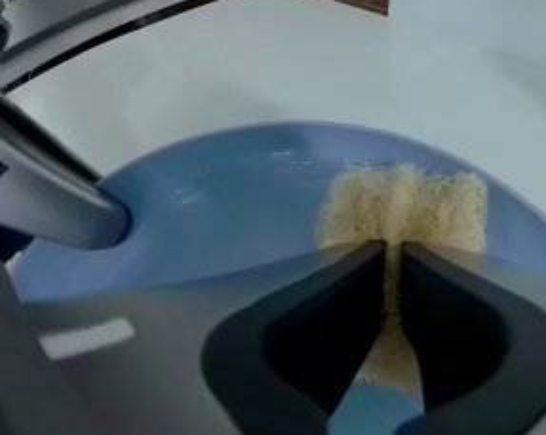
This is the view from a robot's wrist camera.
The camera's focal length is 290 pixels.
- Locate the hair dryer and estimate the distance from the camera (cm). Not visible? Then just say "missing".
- missing
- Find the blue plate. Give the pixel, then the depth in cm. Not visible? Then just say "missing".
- column 196, row 189, 16 centimetres
